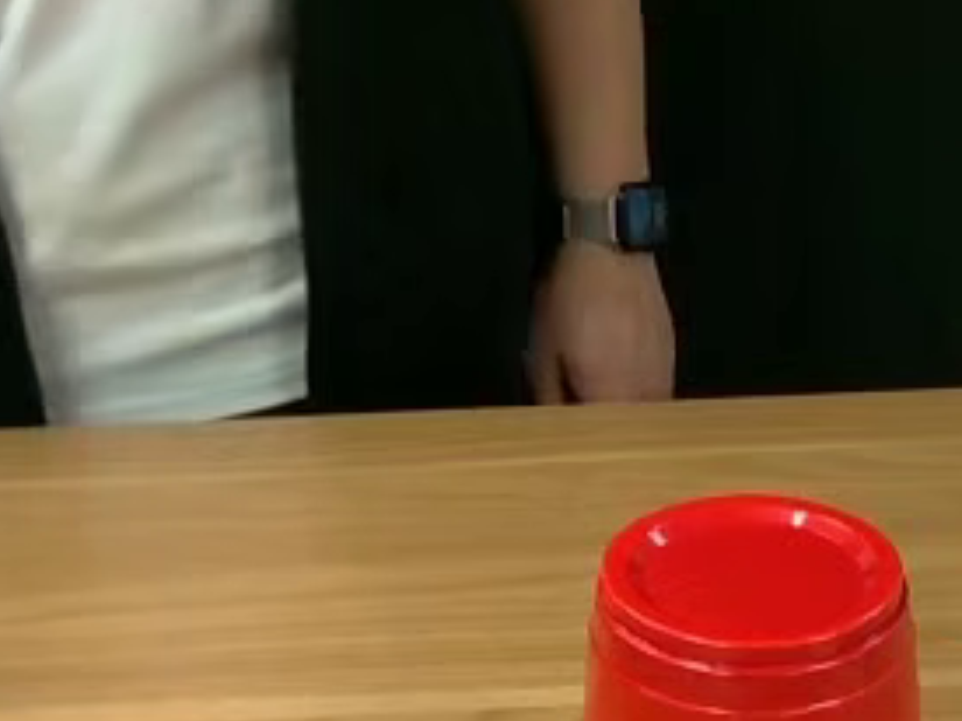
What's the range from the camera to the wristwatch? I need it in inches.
26.8 in.

